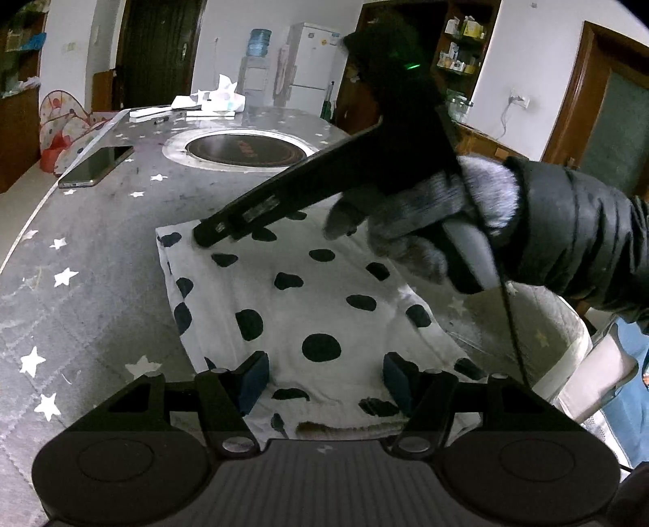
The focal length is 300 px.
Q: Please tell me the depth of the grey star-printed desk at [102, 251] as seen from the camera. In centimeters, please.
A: I'd say 22.2 centimeters.
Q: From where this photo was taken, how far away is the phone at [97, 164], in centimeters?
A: Estimated at 34.6 centimeters.
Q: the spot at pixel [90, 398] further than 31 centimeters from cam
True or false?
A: false
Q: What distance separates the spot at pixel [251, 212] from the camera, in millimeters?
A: The camera is 162 millimeters from the spot at pixel [251, 212].
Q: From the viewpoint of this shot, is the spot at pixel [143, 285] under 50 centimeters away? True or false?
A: true
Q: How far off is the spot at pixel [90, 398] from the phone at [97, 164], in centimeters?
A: roughly 40.3 centimeters
